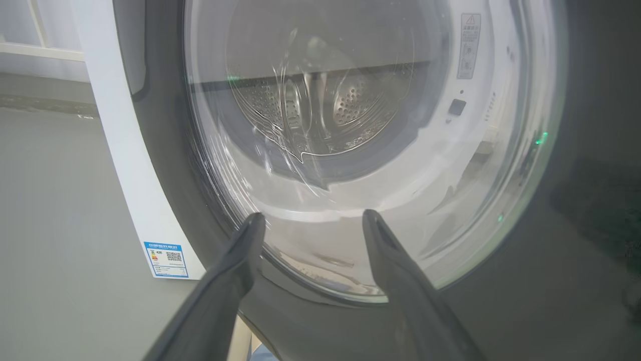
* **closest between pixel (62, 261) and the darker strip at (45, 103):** Pixel (62, 261).
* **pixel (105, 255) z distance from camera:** 543 mm.
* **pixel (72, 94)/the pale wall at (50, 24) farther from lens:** Pixel (72, 94).
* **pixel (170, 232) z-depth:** 439 mm.
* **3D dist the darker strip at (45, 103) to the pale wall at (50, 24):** 304 mm.
